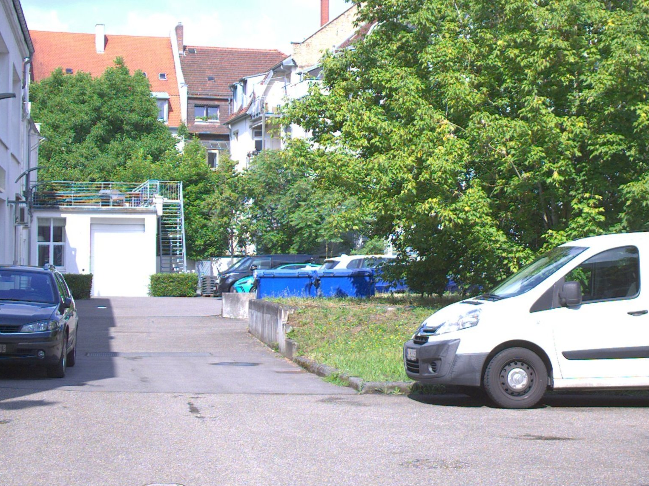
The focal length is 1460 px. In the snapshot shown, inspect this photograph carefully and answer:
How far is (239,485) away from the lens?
930 centimetres

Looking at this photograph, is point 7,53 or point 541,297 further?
point 7,53

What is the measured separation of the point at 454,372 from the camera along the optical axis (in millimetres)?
15762

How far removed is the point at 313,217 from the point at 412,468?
61.4 metres

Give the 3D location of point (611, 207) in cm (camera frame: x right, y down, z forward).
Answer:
(487, -60, 2478)

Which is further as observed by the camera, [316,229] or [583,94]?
[316,229]

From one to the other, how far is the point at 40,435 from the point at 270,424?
7.10 feet

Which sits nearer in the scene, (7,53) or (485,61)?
(485,61)

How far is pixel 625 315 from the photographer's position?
15.8 metres

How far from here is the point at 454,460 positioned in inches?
416

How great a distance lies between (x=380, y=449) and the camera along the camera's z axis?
11.4 metres

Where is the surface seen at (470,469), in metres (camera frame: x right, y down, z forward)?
(1.01, 1.56, 10.11)

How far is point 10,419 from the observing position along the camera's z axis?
13660 millimetres

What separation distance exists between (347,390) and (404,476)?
25.8ft

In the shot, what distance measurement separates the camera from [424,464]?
33.9ft

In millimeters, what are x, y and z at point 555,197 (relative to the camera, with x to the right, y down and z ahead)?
(3907, -757, 24717)

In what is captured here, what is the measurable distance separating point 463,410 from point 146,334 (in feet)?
55.7

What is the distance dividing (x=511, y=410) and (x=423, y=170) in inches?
375

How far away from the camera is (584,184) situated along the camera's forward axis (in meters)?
25.6

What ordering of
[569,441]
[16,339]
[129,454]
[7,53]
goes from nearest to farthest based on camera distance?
[129,454]
[569,441]
[16,339]
[7,53]

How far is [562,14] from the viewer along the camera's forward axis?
23102 millimetres

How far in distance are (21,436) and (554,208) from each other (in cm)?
1432

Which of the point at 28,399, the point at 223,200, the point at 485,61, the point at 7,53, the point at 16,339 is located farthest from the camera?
the point at 223,200
